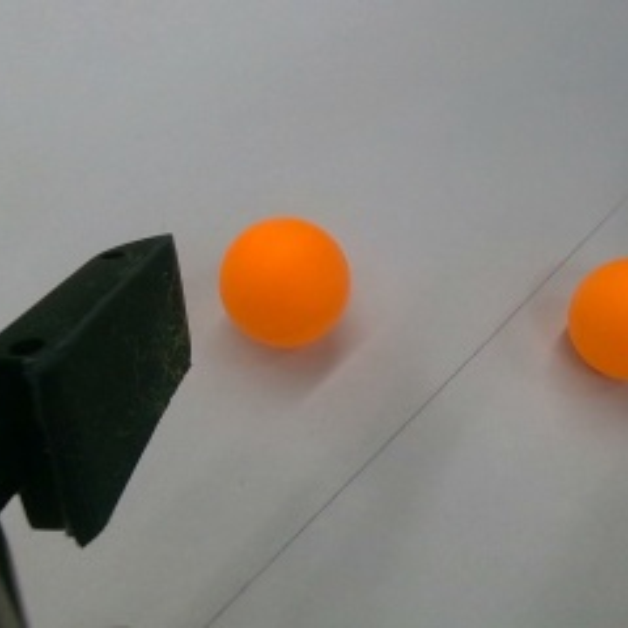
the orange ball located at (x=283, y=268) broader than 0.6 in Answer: Yep.
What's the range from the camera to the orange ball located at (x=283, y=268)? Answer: Depth: 16.2 cm.
